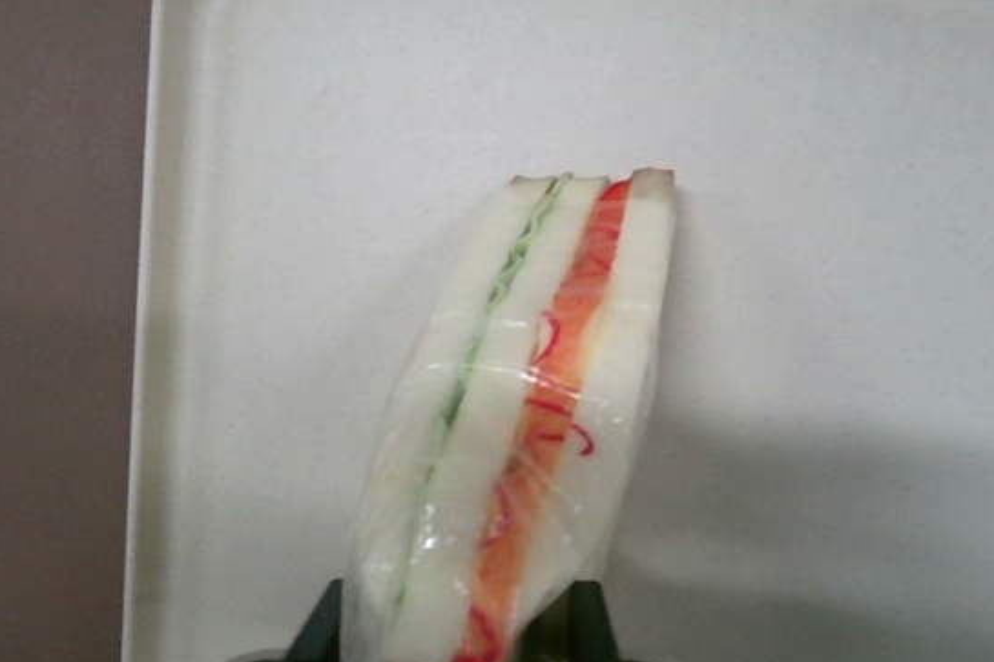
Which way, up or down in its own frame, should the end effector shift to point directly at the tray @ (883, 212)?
The gripper should go up.
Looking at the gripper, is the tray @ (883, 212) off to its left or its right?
Right.
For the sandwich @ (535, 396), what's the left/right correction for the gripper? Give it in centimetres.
Best guess: 1.5 cm to the right.
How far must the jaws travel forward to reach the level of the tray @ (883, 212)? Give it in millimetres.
Around 40 mm forward.
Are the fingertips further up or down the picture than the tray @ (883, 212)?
In the picture, the fingertips appear further down.
